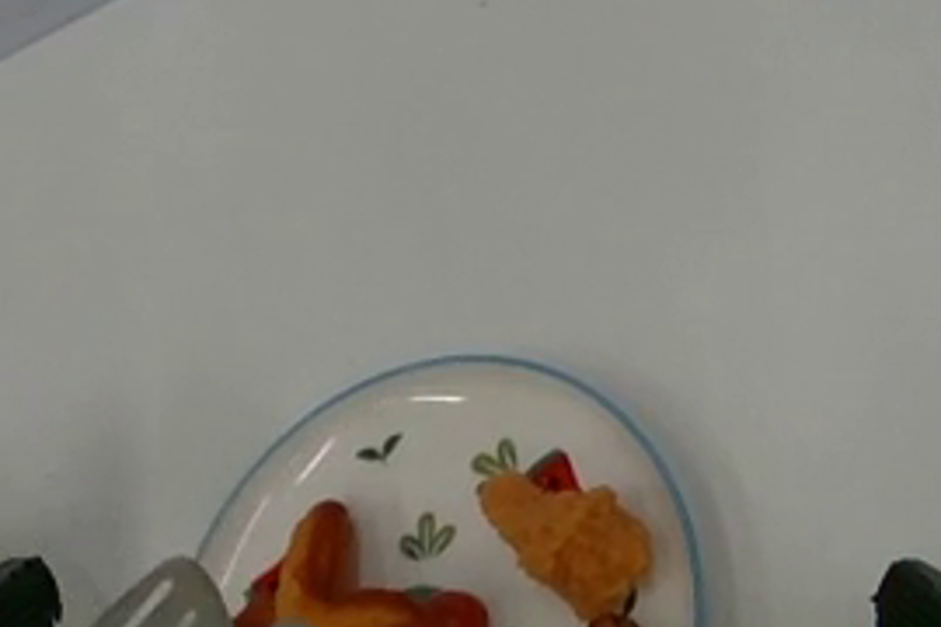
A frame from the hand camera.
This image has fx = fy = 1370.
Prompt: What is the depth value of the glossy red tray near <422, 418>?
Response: I can't spot any glossy red tray.

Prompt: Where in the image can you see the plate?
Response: <444, 433>

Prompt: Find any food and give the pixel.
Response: <576, 538>

